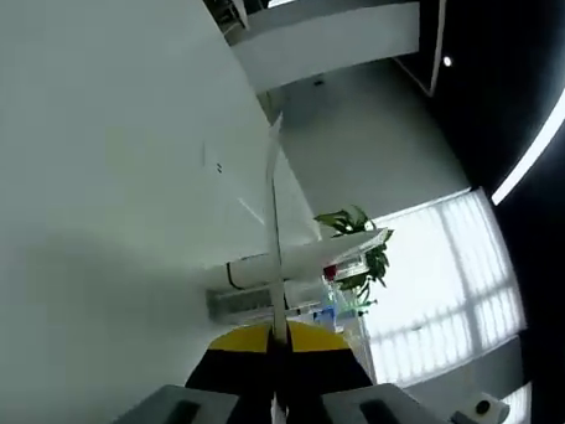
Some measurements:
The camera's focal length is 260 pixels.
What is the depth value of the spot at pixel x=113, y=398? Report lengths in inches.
about 4.0 in

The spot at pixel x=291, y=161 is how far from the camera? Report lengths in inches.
about 115.5 in

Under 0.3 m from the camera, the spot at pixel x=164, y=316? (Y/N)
Y

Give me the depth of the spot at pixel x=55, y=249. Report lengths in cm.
about 10.3 cm

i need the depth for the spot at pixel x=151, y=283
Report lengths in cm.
about 18.1 cm

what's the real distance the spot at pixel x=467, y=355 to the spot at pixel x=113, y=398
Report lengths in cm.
about 285.3 cm

